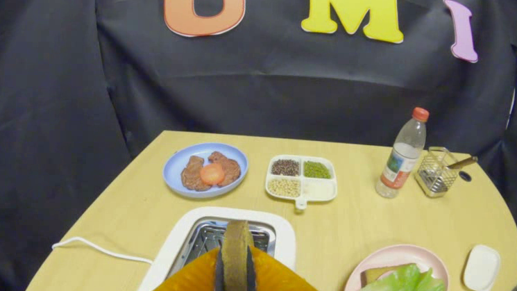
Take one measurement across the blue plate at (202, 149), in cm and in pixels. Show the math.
Real size ≈ 20.0 cm
Edges: (163, 179), (248, 162)
Size in the image = sqrt((248 - 163)^2 + (179 - 162)^2) = 87 px
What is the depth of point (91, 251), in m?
0.297
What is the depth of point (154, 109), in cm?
76.3
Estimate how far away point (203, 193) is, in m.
0.423
